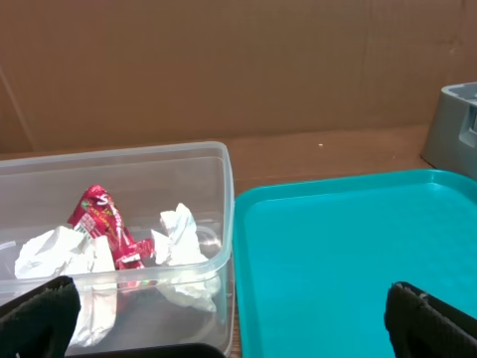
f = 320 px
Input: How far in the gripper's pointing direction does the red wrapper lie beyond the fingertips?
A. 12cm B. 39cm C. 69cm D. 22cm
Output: D
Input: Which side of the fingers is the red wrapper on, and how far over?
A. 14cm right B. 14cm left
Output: B
